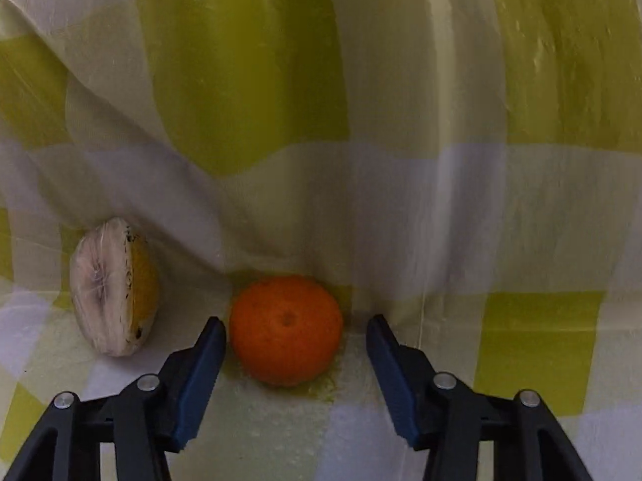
(1) If the photo is flipped horizontally, on which side of the orange at [286, 323] would the pale fruit at [112, 273] appear: left or right?
Solution: Right.
(2) Does moving the orange at [286, 323] a short way to the left in the image take it farther from the pale fruit at [112, 273]?
Solution: No.
